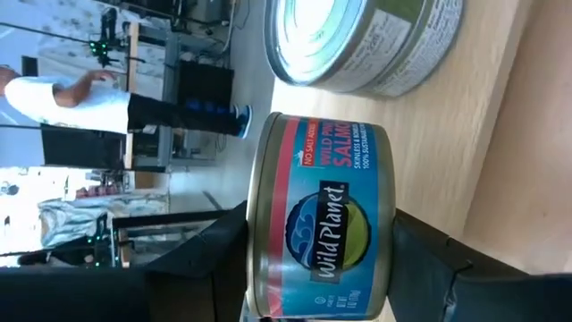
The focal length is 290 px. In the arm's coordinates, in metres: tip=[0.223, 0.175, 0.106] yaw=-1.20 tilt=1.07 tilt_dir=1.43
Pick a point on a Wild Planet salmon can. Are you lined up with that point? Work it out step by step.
Wild Planet salmon can: pixel (323, 219)
Where the gripper would land if lowered vertically: (427, 207)
Offset right in the image ≈ 0.024 m, after correcting for the viewing angle (in raw pixels, the point is left of the landing spot)
Offset up in the image ≈ 0.000 m
Image right, in the arm's axes = (cos(yaw), sin(yaw)) = (cos(-1.20), sin(-1.20)) = (0.362, -0.932)
Image up, in the arm's axes = (-sin(yaw), cos(yaw)) = (0.932, 0.362)
Move = offset right × image right + offset up × image up = 0.024 × (0.362, -0.932) + 0.000 × (0.932, 0.362) = (0.009, -0.022) m
New position = tip + move = (0.223, 0.175) + (0.009, -0.022) = (0.232, 0.153) m
Distance to move = √(0.009² + (-0.022)²) = 0.024 m
Lined up (within 0.02 m)? 0.024 ≥ 0.02, so no
